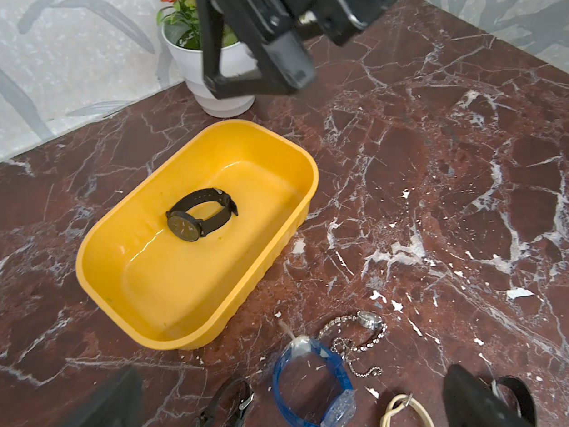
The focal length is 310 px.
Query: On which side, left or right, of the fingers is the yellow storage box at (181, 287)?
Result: Left.
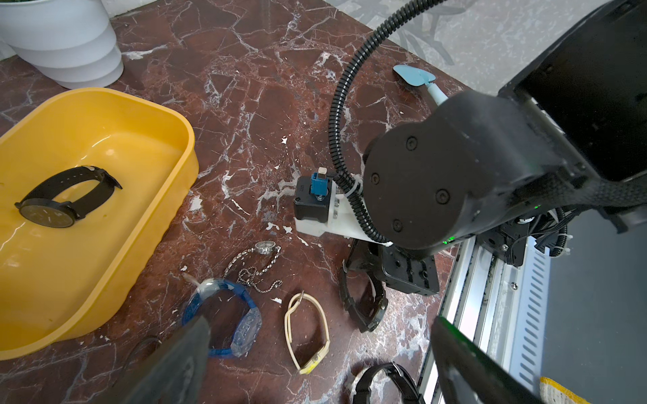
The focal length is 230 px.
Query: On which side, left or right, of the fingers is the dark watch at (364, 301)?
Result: Right.
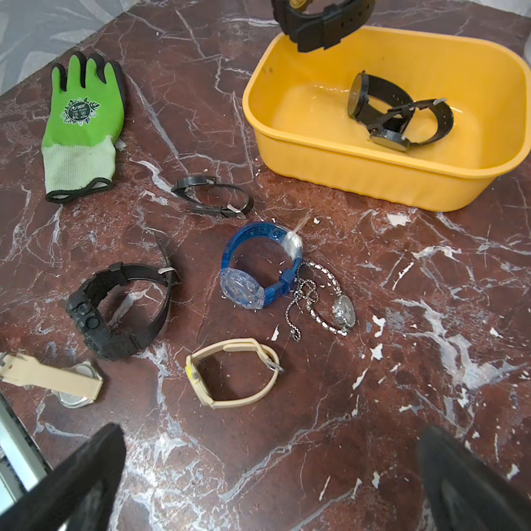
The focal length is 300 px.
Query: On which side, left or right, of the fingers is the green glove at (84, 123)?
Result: Left.
